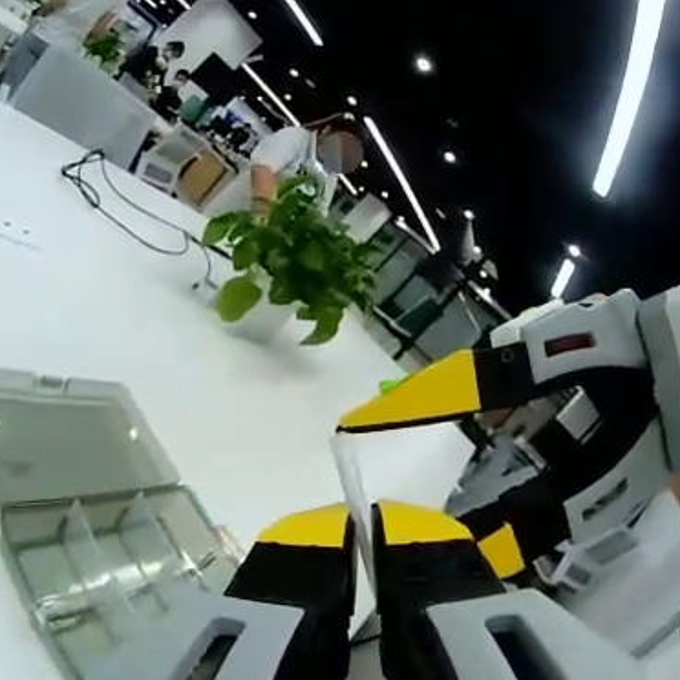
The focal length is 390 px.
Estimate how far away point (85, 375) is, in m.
0.310
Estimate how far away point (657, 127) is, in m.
1.733
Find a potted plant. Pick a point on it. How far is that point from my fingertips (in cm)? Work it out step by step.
Where the fingertips would meet: at (371, 512), depth ≈ 11.6 cm
Potted plant: at (298, 260), depth ≈ 65.2 cm
Forward = object depth - fingertip depth = 65.2 - 11.6 = 53.6 cm
Right of the fingertips ≈ -11.0 cm
Down from the fingertips ≈ -18.3 cm
Straight-line distance = sqrt(forward^2 + right^2 + down^2) = sqrt(53.6^2 + (-11.0)^2 + (-18.3)^2) = 57.7 cm
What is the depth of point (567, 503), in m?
0.116
